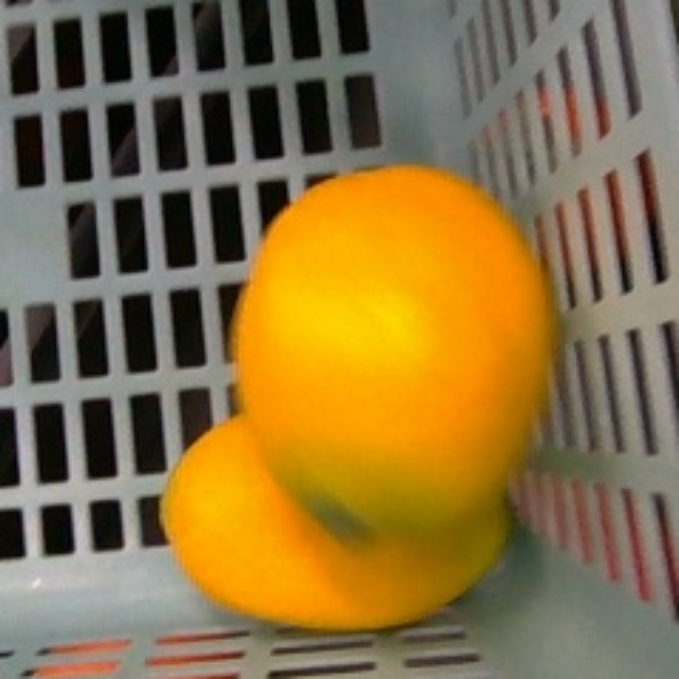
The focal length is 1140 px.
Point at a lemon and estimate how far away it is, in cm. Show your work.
Location: (254, 552)
Edge pixels: (165, 491), (468, 588)
Size in the image = √((468 - 165)² + (588 - 491)²) = 318 px
Real size ≈ 8.0 cm
Distance = focal length × real size / size in the image = 1140 × 8.0 / 318 = 28.7 cm
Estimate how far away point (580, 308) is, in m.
0.23
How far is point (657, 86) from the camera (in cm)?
18.9
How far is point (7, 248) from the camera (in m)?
0.33
